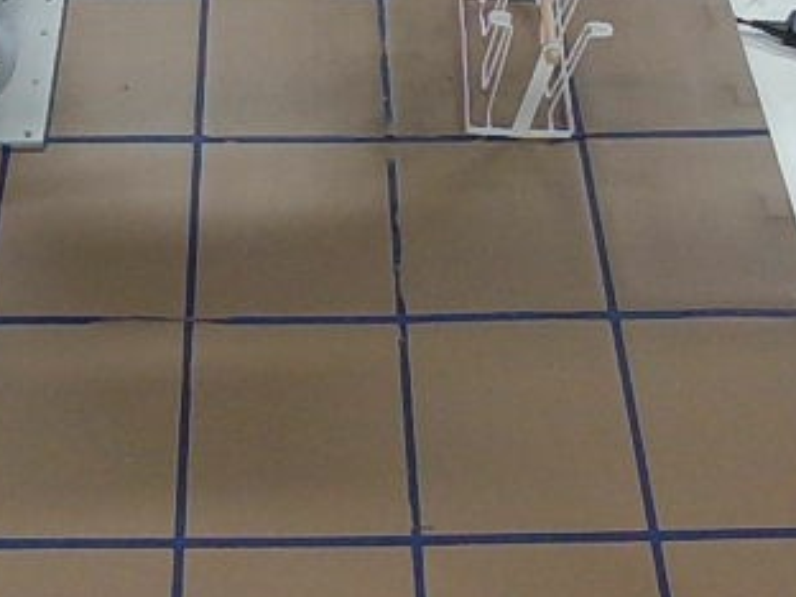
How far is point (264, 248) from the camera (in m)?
1.106
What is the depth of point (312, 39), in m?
1.259
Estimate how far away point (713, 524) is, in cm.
95.1
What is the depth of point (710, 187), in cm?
114.1
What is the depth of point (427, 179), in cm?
115.1
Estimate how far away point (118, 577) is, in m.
0.930
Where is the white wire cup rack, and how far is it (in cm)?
(519, 54), 123.4 cm
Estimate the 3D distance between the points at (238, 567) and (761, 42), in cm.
101.5
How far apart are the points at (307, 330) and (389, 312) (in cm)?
9.5
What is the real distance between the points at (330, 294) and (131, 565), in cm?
35.5
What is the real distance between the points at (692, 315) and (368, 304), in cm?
36.3
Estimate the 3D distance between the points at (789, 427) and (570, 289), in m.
0.261
